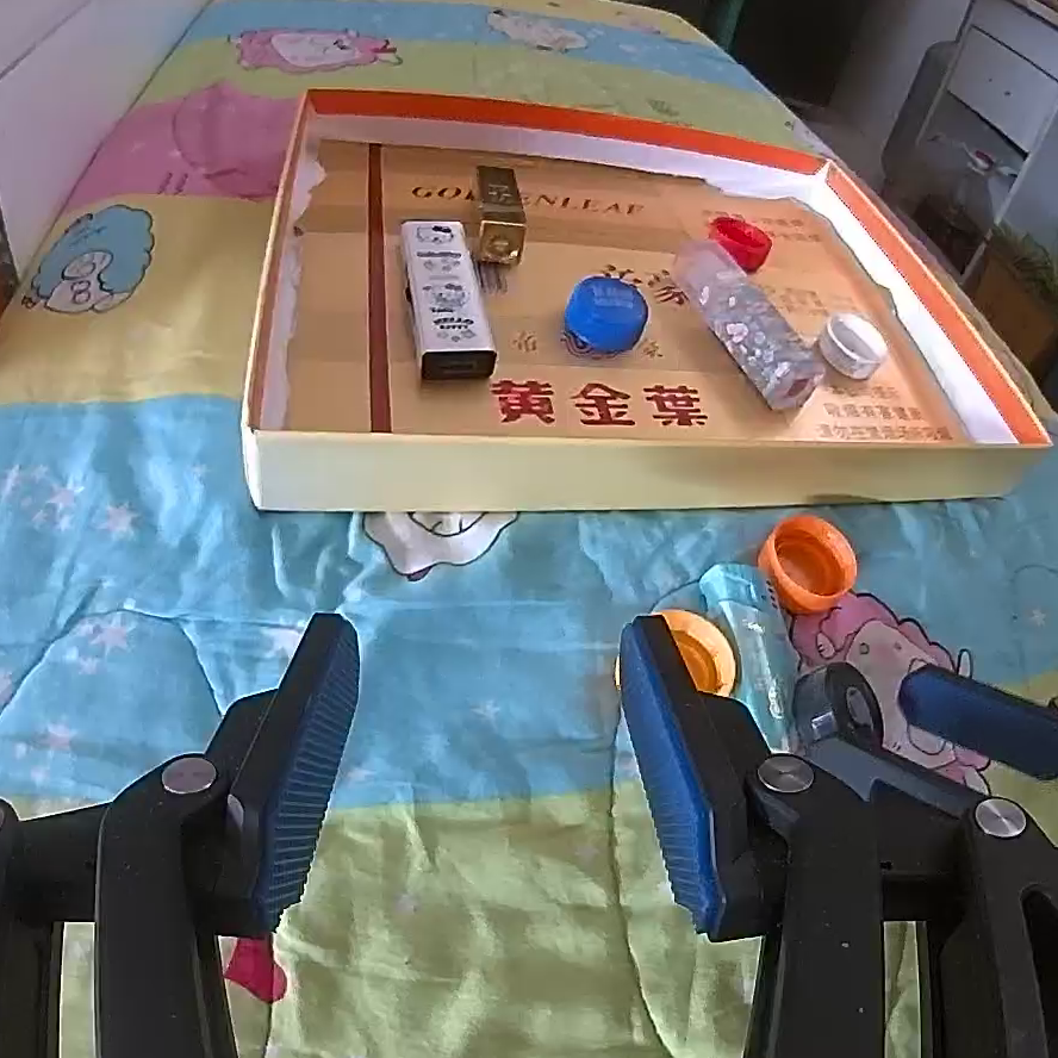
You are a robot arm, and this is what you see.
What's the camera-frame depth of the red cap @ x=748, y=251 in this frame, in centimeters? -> 31.3 centimeters
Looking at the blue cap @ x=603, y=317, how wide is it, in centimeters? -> 3.0 centimeters
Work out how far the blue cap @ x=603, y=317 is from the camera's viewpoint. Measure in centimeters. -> 26.0 centimeters
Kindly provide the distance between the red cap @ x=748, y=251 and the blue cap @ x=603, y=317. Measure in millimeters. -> 102 millimeters
